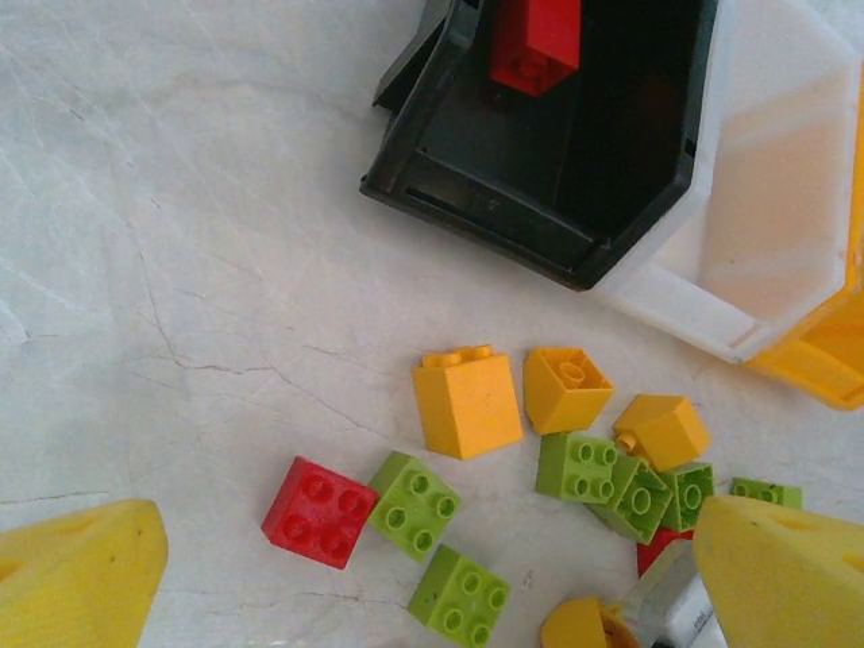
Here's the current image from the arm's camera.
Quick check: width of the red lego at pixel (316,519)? 1.4 inches.
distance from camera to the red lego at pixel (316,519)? 7.8 inches.
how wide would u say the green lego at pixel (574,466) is 1.4 inches.
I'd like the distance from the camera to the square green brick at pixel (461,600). 8.7 inches.
